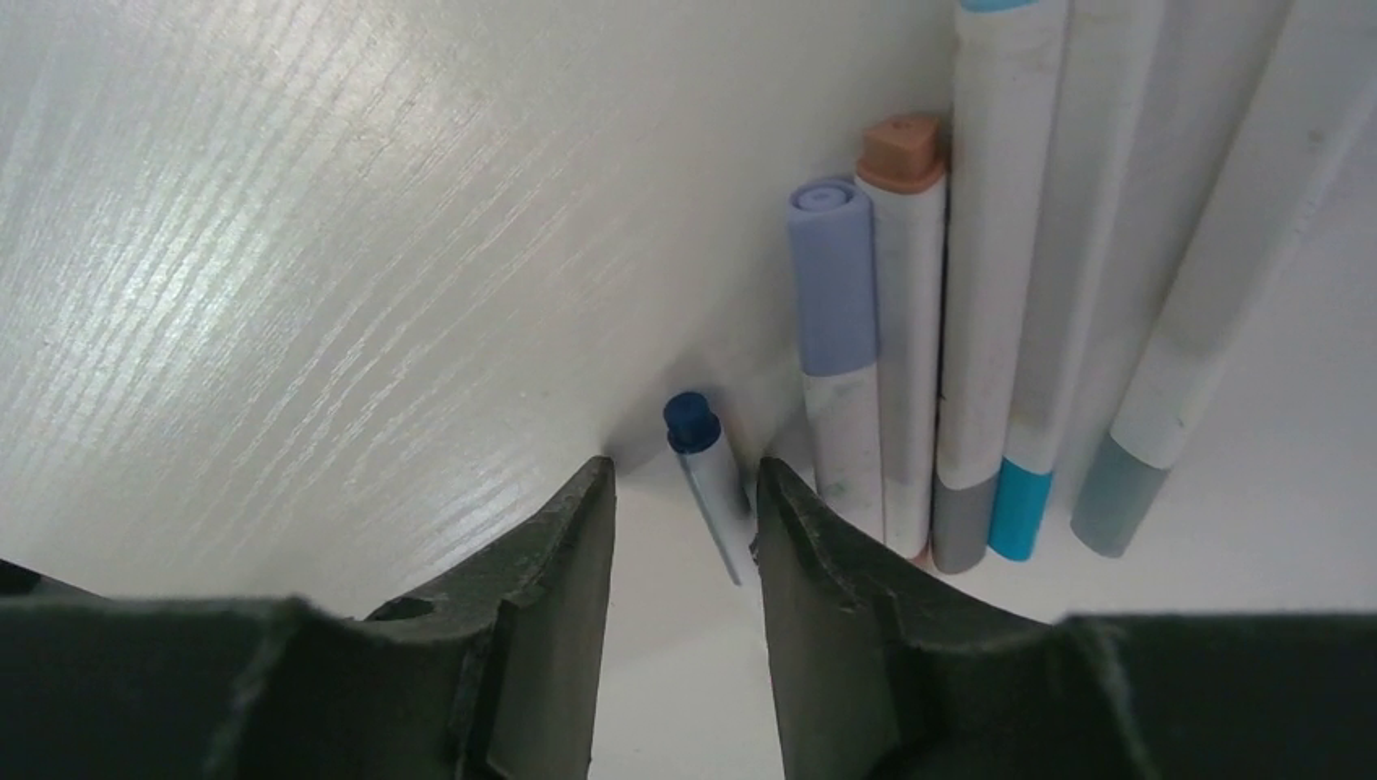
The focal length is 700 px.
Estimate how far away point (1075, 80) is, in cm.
8.9
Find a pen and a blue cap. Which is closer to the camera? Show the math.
Pen: at (1312, 104), depth ≈ 9.0 cm
Blue cap: at (695, 426), depth ≈ 13.7 cm
Compare the depths: 9.0 < 13.7
Closer: pen
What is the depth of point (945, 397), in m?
0.126
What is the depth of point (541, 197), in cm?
11.1
